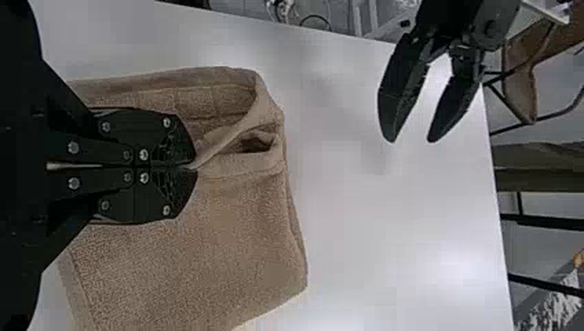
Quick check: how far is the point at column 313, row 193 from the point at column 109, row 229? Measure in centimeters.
~20.7 cm

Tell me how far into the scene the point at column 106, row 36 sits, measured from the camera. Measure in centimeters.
~24.9 cm

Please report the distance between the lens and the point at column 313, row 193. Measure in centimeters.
~35.3 cm

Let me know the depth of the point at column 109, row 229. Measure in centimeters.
~22.2 cm

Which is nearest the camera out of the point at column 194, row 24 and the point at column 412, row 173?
the point at column 194, row 24

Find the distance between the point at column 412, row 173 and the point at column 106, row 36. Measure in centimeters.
~41.1 cm

